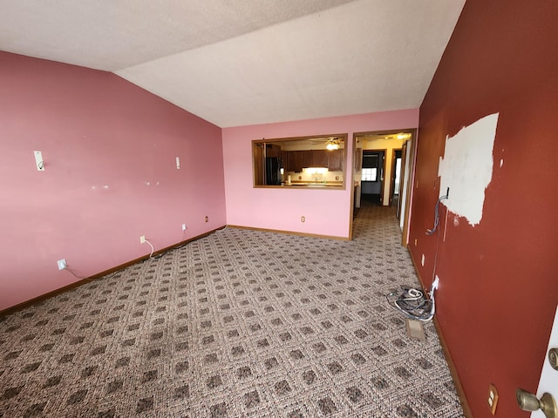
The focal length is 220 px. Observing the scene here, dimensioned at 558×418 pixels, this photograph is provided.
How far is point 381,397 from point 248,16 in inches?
117

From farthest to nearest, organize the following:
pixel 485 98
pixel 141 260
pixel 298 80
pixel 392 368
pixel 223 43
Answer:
1. pixel 141 260
2. pixel 298 80
3. pixel 223 43
4. pixel 392 368
5. pixel 485 98

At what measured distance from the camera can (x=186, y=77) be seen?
2.95 metres

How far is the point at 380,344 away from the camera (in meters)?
1.79

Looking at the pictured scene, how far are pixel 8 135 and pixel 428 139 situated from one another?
4.55m

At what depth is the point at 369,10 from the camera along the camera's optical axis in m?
1.76

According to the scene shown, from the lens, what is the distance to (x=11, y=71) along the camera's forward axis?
2156mm

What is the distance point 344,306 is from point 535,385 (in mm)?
1600

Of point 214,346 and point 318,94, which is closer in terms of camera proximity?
point 214,346

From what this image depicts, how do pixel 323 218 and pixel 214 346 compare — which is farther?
pixel 323 218

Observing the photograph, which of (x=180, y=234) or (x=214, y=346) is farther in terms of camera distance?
(x=180, y=234)

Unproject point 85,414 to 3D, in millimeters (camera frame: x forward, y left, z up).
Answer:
(1320, 1158, -1231)

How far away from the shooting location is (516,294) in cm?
86

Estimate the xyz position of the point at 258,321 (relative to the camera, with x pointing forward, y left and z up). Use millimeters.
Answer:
(2096, 194, -1070)

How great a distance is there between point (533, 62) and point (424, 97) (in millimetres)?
2770

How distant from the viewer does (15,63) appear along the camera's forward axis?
7.12 ft

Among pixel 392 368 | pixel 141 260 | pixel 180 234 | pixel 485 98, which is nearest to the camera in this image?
pixel 485 98

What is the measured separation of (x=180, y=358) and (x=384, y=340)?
163 cm

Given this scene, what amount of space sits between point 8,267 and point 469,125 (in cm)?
421

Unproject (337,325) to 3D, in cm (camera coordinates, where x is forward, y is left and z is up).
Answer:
(202, -54, -106)

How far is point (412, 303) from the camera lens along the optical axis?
231 centimetres

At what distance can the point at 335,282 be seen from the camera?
2.77 m

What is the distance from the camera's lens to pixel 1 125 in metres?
2.12
